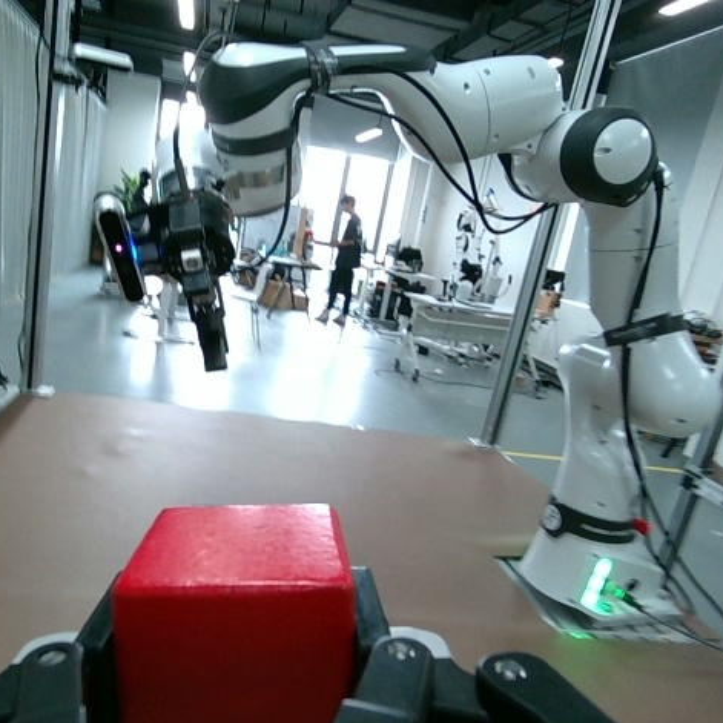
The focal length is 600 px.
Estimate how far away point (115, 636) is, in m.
0.12
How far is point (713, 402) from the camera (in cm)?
77.1
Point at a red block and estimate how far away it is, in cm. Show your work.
Position in the image: (235, 610)
Endpoints: (114, 620), (353, 620)
Size in the image = 353 - 114 = 239 px
Real size ~ 4.9 cm
Depth = focal length * real size / size in the image = 600 * 4.9 / 239 = 12.3 cm
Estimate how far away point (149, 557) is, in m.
0.13
